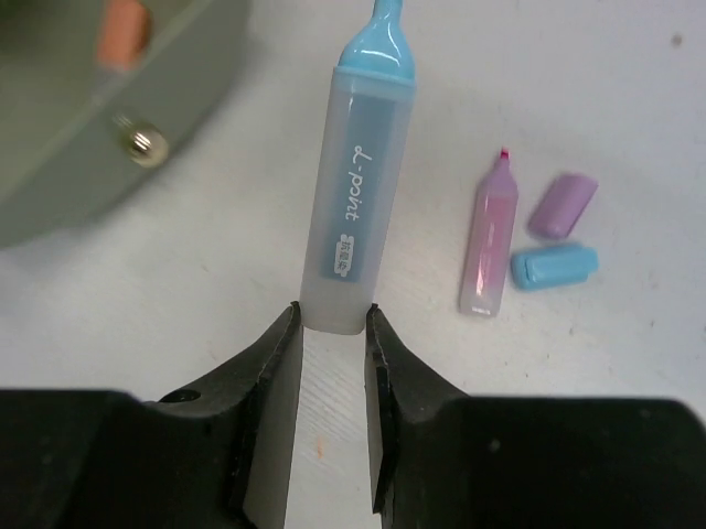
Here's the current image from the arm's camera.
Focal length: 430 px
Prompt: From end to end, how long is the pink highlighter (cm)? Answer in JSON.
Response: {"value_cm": 10.4}

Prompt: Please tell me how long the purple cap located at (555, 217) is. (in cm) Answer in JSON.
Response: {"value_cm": 4.2}

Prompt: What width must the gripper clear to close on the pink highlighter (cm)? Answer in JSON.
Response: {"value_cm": 2.3}

